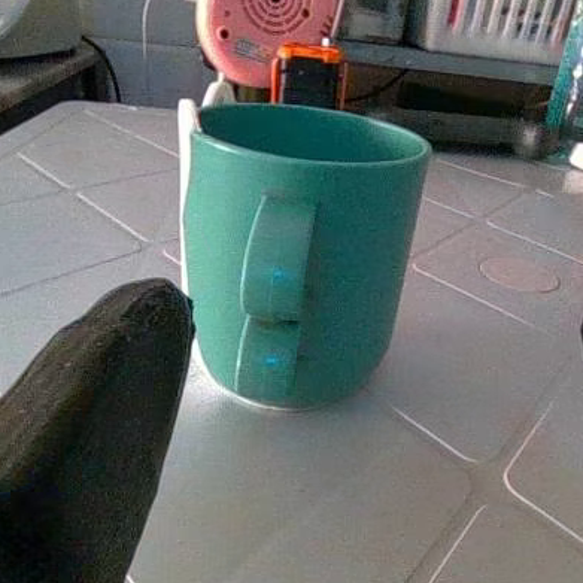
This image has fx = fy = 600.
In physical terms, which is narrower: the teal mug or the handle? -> The handle
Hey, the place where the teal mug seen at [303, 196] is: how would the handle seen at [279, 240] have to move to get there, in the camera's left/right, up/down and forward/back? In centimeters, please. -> 0.6 cm right; 1.3 cm up; 0.5 cm forward
